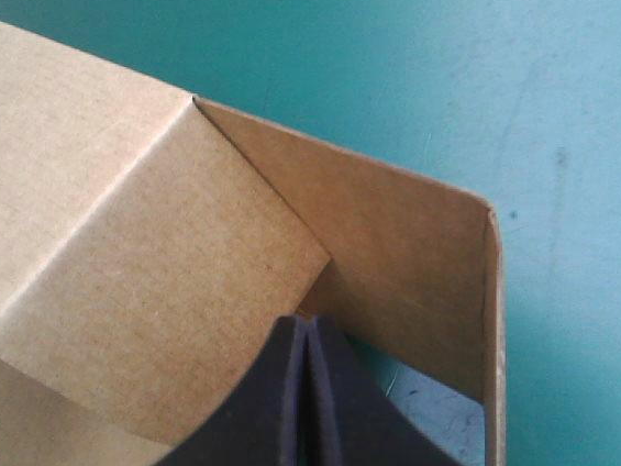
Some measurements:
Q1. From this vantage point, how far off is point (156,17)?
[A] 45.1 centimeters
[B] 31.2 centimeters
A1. [A]

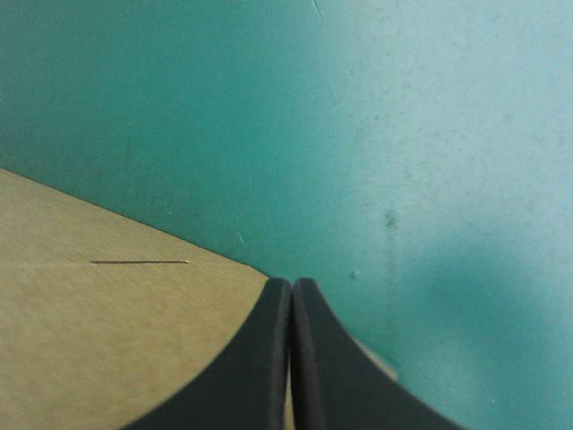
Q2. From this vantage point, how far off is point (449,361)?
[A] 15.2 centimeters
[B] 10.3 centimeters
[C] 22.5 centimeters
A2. [C]

